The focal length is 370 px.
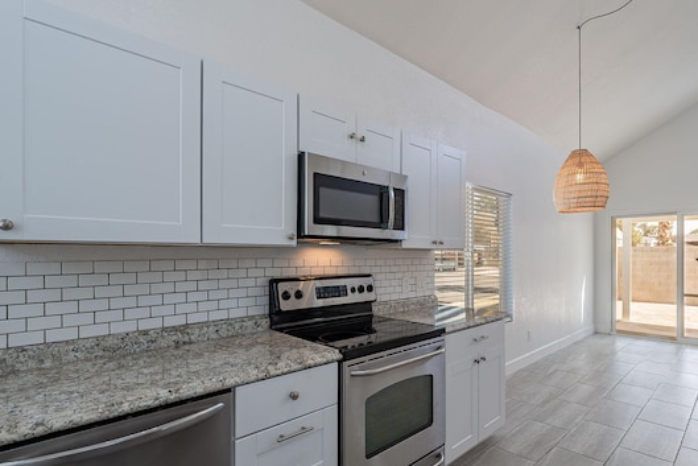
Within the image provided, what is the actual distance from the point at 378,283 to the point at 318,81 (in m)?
1.41

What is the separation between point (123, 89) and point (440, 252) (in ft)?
8.32

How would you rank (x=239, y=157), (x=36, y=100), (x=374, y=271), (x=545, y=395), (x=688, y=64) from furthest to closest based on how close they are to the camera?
(x=688, y=64)
(x=545, y=395)
(x=374, y=271)
(x=239, y=157)
(x=36, y=100)

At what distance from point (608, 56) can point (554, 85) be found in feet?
1.67

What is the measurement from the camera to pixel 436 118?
10.7 feet

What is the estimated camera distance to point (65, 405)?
1.05m

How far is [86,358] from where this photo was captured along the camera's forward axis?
152 cm

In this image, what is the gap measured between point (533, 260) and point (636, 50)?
2.38 m

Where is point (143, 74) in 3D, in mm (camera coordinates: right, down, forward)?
(-760, -584, 1442)

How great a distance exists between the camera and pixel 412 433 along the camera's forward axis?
6.25 feet

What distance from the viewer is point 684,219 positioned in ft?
17.7

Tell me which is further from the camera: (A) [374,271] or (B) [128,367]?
(A) [374,271]

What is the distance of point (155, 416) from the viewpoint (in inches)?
44.0

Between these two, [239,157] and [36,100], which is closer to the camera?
[36,100]

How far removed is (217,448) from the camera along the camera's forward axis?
4.10 ft

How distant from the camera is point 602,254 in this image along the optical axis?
240 inches

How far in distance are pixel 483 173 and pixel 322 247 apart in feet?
7.17

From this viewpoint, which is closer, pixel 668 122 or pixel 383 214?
pixel 383 214

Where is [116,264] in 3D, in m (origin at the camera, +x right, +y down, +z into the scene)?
(-1.00, 0.14, 1.65)

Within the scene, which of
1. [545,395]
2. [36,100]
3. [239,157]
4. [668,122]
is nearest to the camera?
[36,100]

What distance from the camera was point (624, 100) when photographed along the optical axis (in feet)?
14.9

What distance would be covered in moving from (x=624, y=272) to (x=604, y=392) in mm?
3665

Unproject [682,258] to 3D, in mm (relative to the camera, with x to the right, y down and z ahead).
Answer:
(5028, 383, 5376)
